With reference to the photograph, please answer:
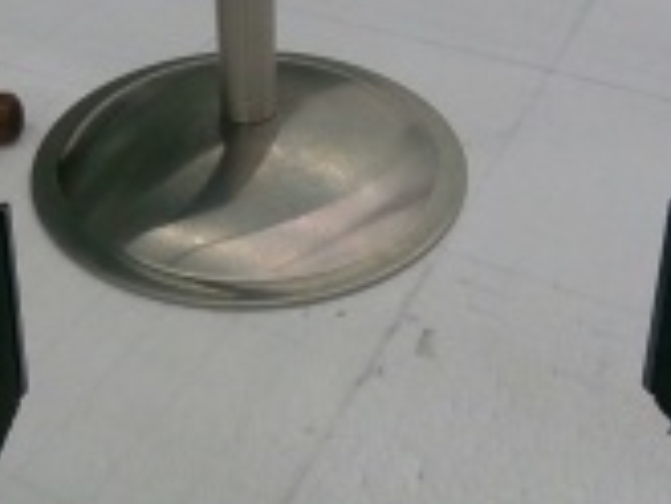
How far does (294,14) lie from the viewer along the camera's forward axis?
393 millimetres

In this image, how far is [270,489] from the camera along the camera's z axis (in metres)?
0.21

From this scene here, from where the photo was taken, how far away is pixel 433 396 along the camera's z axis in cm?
23.0

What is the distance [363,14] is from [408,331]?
196 mm

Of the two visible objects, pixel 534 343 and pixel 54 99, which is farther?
pixel 54 99

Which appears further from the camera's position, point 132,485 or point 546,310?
point 546,310

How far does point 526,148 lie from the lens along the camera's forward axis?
0.32 meters

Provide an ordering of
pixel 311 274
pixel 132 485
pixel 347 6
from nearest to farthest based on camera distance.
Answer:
pixel 132 485
pixel 311 274
pixel 347 6

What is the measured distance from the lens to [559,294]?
26.2 centimetres

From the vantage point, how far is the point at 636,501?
211mm

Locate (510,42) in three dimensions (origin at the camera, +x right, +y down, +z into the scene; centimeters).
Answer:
(7.3, -8.9, 37.9)

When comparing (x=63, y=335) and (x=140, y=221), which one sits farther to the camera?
(x=140, y=221)

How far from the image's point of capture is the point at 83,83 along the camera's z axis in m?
0.34

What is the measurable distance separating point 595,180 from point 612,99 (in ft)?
0.18

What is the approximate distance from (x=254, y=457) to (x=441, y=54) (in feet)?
0.70

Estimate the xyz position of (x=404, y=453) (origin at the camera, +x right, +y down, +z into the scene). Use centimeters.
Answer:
(1.6, 4.8, 21.7)

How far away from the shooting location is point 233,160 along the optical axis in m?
0.29

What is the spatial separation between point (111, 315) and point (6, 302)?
154mm

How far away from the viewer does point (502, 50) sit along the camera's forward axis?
372 mm

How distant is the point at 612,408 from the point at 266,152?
12.9 cm

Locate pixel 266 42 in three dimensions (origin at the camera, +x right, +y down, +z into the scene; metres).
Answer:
(-0.022, -0.065, 0.272)

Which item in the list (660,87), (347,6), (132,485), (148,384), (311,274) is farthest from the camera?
(347,6)

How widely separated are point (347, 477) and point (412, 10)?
0.820 ft
